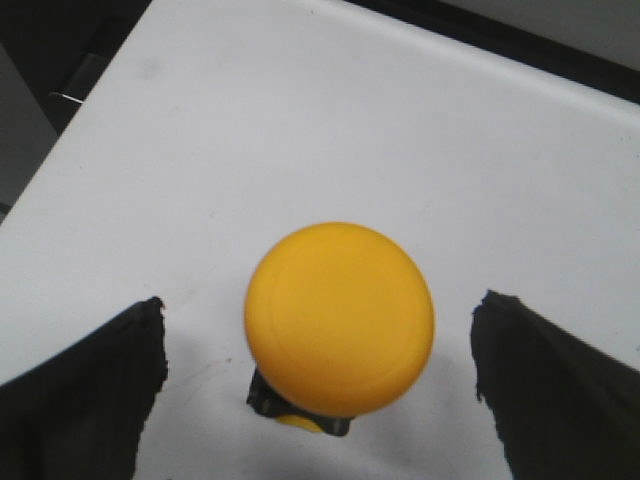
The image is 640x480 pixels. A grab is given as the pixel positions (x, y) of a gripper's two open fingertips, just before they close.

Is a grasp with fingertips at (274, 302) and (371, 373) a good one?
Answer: No

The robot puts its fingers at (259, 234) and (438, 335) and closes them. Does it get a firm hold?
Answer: Yes

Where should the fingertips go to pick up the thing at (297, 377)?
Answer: [[226, 264], [425, 416]]

